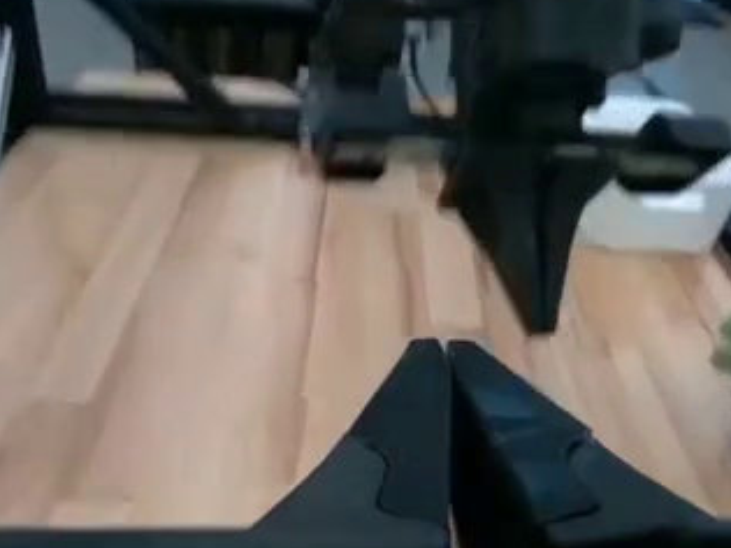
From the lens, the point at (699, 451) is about 0.505 metres away.
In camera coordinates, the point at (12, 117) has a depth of 0.813 metres.
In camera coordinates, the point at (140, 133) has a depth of 0.846 metres.
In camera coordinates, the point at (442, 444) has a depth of 0.073 metres.
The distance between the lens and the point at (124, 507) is 0.440 metres.
